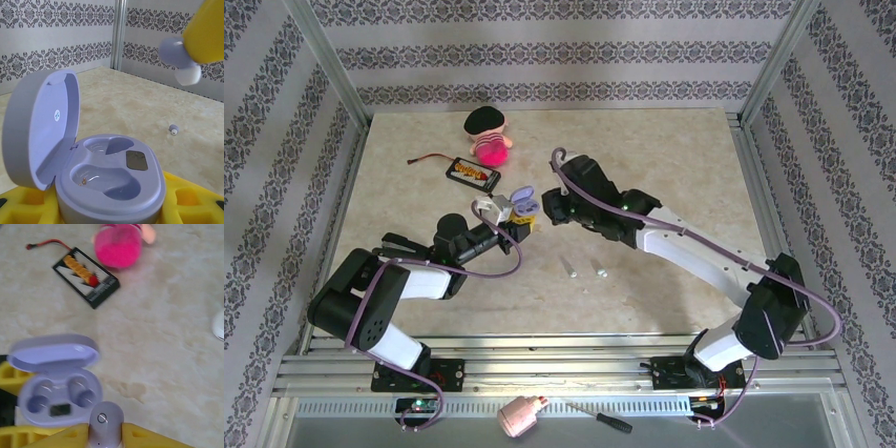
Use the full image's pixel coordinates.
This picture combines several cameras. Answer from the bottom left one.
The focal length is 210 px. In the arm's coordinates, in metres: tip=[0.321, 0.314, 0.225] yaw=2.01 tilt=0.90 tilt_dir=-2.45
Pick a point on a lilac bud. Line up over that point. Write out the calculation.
Lilac bud: at (104, 430)
Going straight down, the gripper lands at: (105, 434)
Offset right in the picture ≈ 0.002 m
Offset up in the picture ≈ 0.001 m
Picture right, in the arm's axes = (cos(yaw), sin(yaw)) = (cos(2.01), sin(2.01)) = (-0.425, 0.905)
Picture up, in the arm's axes = (-sin(yaw), cos(yaw)) = (-0.905, -0.425)
Move = offset right * picture right + offset up * picture up = 0.002 * (-0.425, 0.905) + 0.001 * (-0.905, -0.425) = (-0.002, 0.001) m
New position = tip + move = (0.321, 0.314) + (-0.002, 0.001) = (0.319, 0.315) m
Length of the move = sqrt((-0.002)^2 + 0.001^2) = 0.002 m
Already lined up (within 0.02 m)? 0.002 < 0.02, so yes
